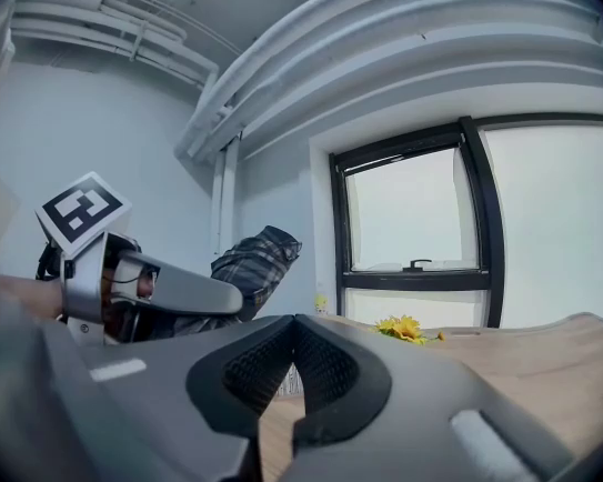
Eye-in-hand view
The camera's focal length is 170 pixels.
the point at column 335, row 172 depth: 110 centimeters
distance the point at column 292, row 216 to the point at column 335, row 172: 44 centimeters
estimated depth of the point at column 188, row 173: 129 centimeters
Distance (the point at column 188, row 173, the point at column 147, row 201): 45 centimeters
